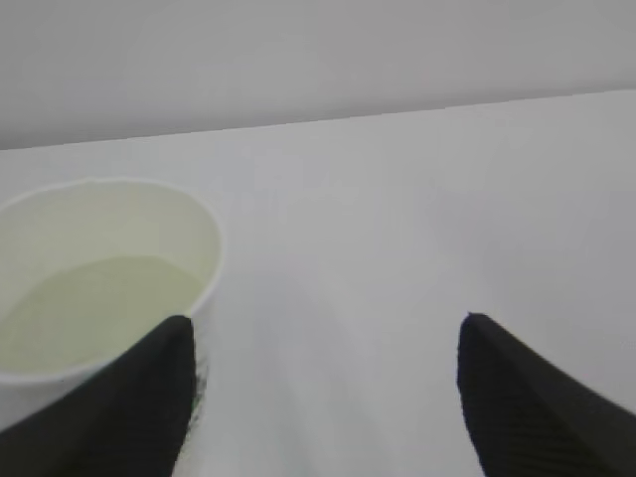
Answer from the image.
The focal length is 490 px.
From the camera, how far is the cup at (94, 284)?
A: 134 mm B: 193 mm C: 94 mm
B: 193 mm
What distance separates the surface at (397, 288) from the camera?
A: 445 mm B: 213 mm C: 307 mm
C: 307 mm
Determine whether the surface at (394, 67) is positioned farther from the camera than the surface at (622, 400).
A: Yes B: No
A: Yes
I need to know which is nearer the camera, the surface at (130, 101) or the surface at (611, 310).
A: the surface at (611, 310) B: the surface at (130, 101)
A: the surface at (611, 310)
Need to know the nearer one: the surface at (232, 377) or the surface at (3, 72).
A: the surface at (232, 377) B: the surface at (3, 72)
A: the surface at (232, 377)
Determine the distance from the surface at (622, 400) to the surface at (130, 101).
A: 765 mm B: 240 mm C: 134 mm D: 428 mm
D: 428 mm
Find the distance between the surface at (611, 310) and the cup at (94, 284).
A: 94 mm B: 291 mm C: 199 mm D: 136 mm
B: 291 mm
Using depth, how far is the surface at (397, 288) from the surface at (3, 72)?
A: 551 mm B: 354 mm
B: 354 mm
